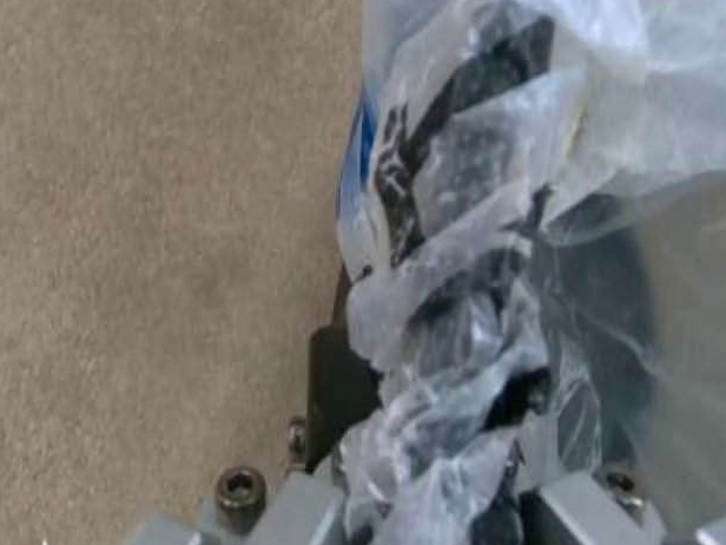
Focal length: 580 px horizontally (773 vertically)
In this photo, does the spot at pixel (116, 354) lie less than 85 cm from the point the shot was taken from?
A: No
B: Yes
B
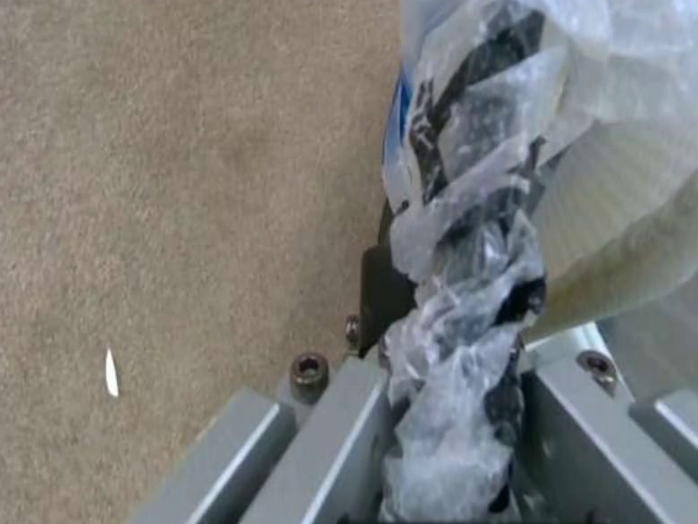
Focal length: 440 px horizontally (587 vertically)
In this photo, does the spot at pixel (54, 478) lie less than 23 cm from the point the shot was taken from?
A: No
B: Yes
A
